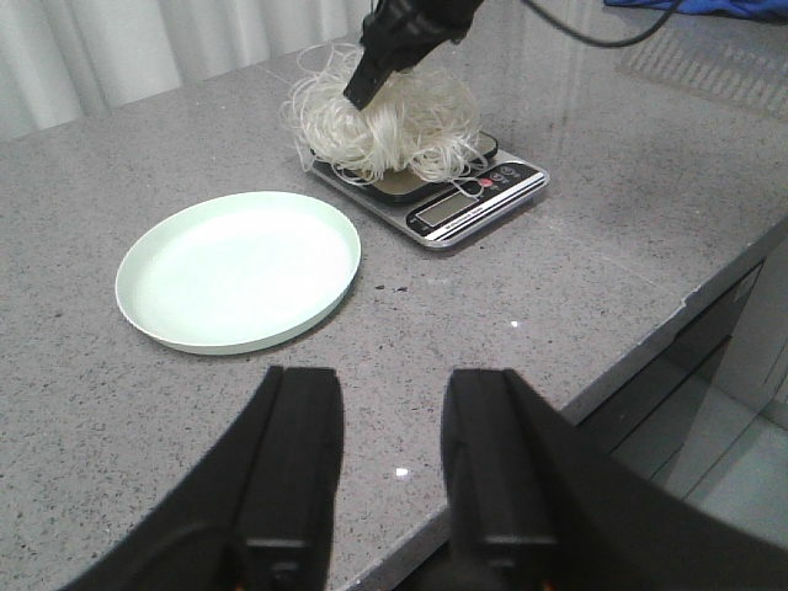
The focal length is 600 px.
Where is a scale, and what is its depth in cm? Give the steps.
Pixel: (436, 214)
Opposite edges: (365, 207), (549, 177)
Apparent size = sqrt((549 - 365)^2 + (207 - 177)^2) = 186 px
Physical size: about 16.3 cm
Depth = focal length * physical size / apparent size = 600 * 16.3 / 186 = 52.6 cm
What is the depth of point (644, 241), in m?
0.488
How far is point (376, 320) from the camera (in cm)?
43.3
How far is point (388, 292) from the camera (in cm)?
45.5
